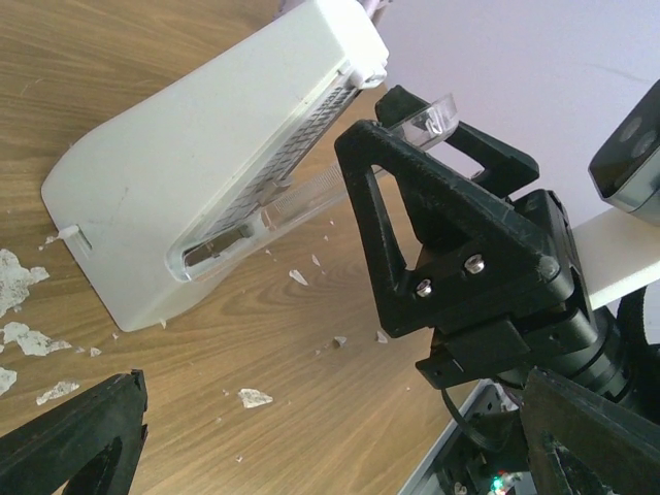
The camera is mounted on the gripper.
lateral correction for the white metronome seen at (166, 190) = left
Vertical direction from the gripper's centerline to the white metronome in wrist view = up
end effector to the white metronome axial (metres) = 0.11
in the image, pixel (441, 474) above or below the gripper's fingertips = below
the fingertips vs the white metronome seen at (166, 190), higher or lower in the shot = lower
